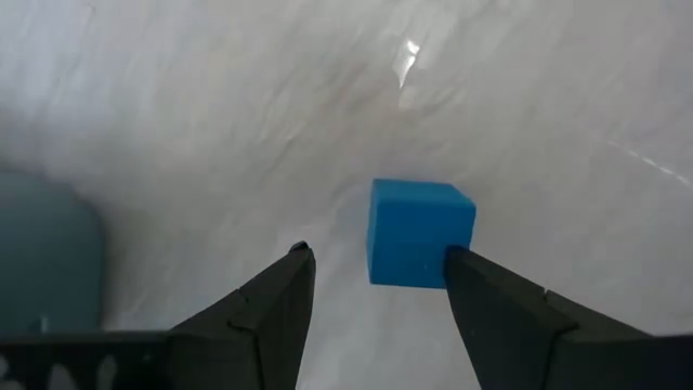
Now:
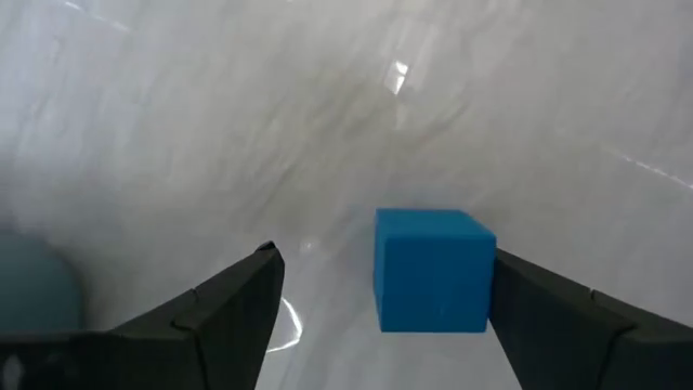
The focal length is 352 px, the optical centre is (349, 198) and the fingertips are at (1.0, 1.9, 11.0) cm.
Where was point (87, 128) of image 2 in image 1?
[112, 92]
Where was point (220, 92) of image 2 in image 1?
[234, 67]
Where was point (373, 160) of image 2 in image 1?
[372, 135]
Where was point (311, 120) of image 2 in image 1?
[316, 96]
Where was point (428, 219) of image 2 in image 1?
[417, 188]
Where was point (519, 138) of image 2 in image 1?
[508, 120]
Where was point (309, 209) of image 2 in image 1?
[310, 178]
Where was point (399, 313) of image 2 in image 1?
[387, 269]
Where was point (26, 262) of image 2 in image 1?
[56, 207]
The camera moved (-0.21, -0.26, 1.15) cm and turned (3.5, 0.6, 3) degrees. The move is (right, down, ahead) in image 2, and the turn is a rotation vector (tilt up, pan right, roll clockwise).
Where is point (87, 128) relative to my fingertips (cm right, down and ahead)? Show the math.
Match in image 1: (112, 92)
Lens distortion: small
With the camera's turn undone = (112, 92) rotated by (-3.5, -0.6, -3) degrees = (106, 127)
Parallax in x = 106 - 87 = 19 px
Pixels from centre = 106 - 349 = -243 px
Depth = (focal length × move right - pixels from centre × move ahead) / parallax = (352 × (-0.21) - (-243) × 1.15) / 19 = (-73.92 - (-279.45)) / 19 = 205.53 / 19 = 10.8 cm
Right of the camera ≈ -8.2 cm
Down from the camera ≈ -2.2 cm
From the fingertips = (right, down, depth) - fingertips = (-8.2, -2.2, 10.8) - (1.0, 1.9, 11.0) = (-9.2, -4.1, -0.2) cm
Between the fingers? no
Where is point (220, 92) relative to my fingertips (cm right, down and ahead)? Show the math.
Match in image 1: (234, 67)
Lens distortion: small
With the camera's turn undone = (234, 67) rotated by (-3.5, -0.6, -3) degrees = (226, 97)
Parallax in x = 226 - 220 = 6 px, too small to triangulate
Estimated depth ≈ 10.8 cm
Right of the camera = (x - centre x) × depth / focal length = (220 - 349) × 10.8 / 352 = -4.0 cm
Down from the camera = (y - centre y) × depth / focal length = (92 - 198) × 10.8 / 352 = -3.3 cm
From the fingertips = (right, down, depth) - fingertips = (-4.0, -3.3, 10.8) - (1.0, 1.9, 11.0) = (-5.0, -5.2, -0.2) cm
Between the fingers? no
